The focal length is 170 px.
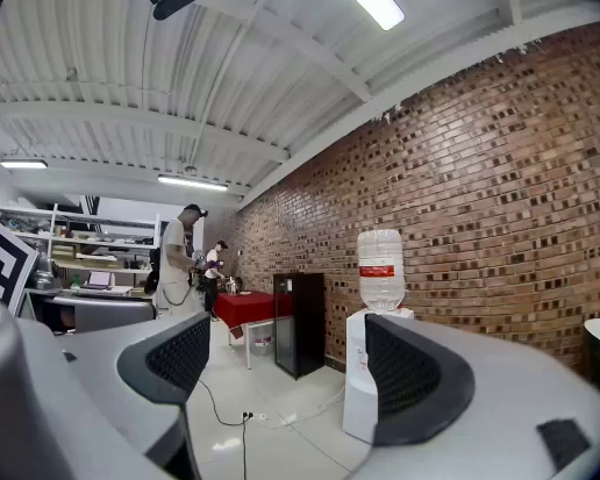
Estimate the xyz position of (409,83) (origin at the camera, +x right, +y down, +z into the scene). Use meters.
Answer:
(1.032, -1.386, 1.098)

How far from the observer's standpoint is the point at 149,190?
279.5 cm

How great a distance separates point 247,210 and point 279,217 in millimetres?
1346

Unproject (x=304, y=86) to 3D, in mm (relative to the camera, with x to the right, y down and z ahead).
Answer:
(70, -1601, 1451)

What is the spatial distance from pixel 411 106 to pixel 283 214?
2016 mm

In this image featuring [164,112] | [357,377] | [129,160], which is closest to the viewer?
[357,377]

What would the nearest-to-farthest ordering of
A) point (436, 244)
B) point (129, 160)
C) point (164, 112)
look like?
point (436, 244) < point (164, 112) < point (129, 160)

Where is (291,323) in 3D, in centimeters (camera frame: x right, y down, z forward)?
(-7.6, 80.0, 160.2)

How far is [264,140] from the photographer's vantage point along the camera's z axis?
90.03 inches

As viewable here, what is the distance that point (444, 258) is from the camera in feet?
3.386

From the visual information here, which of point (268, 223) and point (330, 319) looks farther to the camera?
point (268, 223)

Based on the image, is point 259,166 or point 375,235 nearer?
point 375,235

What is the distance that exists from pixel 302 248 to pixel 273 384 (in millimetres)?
1511

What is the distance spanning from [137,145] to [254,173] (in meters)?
2.128

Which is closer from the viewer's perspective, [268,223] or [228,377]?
[228,377]

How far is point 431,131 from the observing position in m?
1.045

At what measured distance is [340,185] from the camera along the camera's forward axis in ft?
5.768

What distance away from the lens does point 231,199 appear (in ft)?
13.057

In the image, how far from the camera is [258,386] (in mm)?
1358

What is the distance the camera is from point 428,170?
3.622 ft

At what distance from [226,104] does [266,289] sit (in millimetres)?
2706

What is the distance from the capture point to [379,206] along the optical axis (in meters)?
1.424

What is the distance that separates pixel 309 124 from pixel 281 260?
6.336 ft
